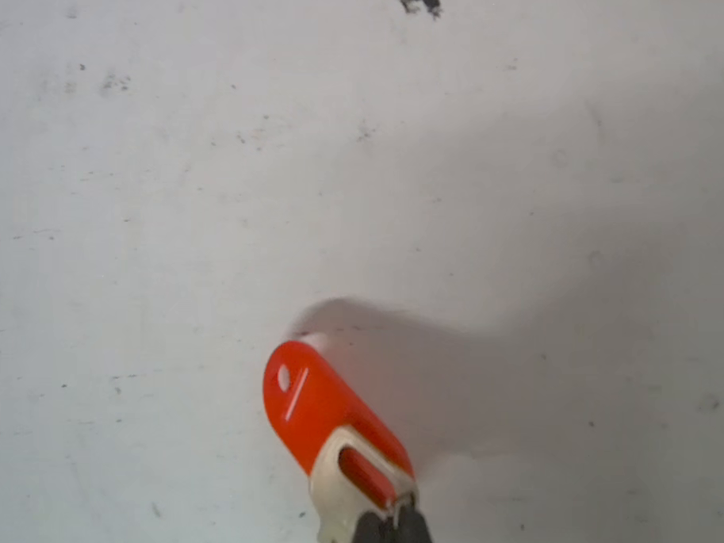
Give me the range from the camera to the red-orange key seen at (319, 415). Answer in cm. A rough figure will do.
12
How far from the camera would you say point (687, 137) is, in cm? A rough figure will do.
11
Based on this photo, what's the distance between the red-orange key seen at (319, 415) and point (197, 388), in cm? A rough figure will do.
4
How far away does point (685, 495) sit from the point where this was shot, in cm? A rough figure will do.
11
